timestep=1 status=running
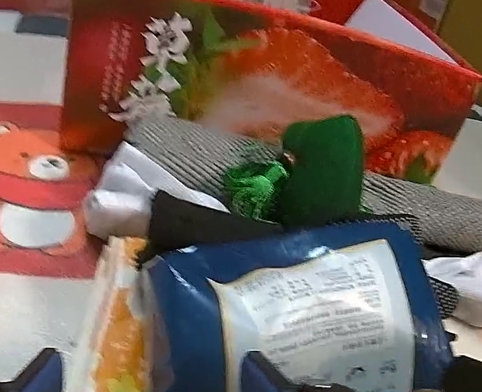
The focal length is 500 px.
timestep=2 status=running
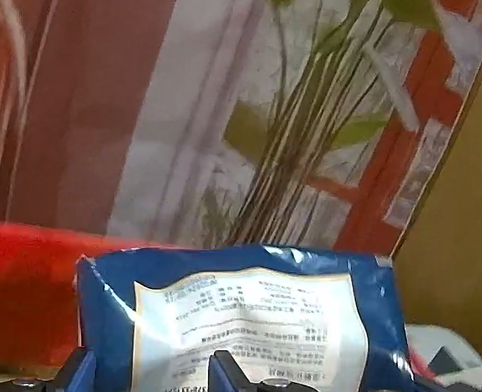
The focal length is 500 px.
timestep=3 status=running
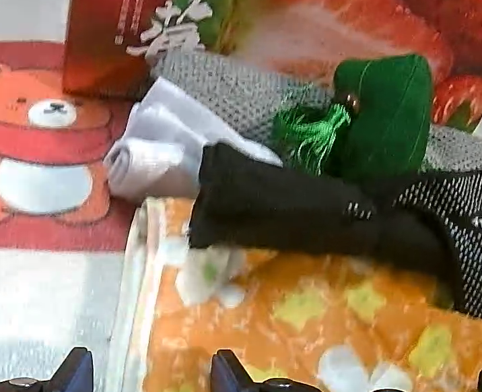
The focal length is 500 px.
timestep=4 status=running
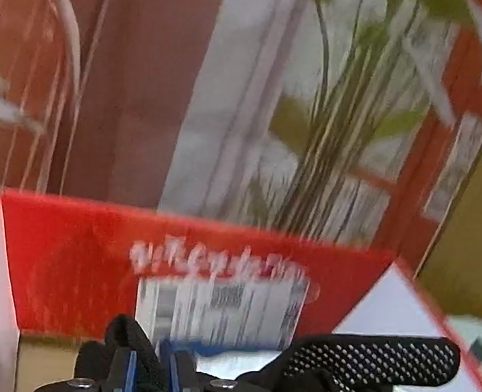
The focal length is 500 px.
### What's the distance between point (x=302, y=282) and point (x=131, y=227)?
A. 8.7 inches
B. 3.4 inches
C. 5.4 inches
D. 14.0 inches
C

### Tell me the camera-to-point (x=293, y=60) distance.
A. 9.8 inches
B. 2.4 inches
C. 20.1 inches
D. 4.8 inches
C

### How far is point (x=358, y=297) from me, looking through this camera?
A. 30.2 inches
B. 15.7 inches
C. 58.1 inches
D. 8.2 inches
B

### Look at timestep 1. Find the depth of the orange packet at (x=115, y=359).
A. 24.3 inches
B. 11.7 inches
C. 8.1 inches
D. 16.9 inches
C

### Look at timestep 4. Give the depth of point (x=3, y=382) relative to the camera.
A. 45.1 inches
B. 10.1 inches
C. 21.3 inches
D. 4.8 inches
B

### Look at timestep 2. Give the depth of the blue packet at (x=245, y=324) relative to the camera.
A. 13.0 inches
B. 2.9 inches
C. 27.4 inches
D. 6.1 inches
D

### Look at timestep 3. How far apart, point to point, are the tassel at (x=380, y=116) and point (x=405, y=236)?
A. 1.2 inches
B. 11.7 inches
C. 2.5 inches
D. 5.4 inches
C

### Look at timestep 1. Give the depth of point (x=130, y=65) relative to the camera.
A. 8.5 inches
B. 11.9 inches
B

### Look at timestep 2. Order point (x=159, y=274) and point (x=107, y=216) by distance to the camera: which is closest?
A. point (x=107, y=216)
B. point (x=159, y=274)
B

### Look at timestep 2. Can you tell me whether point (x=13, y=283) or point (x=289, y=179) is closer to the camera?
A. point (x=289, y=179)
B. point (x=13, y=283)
B

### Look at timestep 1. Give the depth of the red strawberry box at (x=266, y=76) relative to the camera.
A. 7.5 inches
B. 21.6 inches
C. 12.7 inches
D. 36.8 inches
C

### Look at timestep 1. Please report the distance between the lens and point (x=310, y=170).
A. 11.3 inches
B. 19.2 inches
A

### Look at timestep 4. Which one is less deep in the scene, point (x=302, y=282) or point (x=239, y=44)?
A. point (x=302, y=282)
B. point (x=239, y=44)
A

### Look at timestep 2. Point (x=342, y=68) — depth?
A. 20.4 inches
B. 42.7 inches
A

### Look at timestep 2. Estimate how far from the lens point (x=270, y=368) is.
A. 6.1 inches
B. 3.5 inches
A

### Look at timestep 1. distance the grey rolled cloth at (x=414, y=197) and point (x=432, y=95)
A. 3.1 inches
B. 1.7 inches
A

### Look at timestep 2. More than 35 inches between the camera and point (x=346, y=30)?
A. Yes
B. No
B

